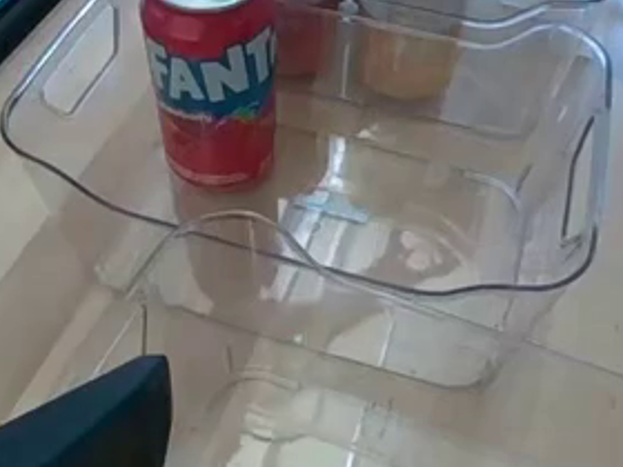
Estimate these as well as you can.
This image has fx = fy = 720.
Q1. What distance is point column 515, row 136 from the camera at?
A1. 464 mm

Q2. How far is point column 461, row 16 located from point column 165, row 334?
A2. 251 mm

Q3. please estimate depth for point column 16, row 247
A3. 393 mm

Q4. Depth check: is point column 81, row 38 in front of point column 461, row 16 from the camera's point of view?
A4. yes

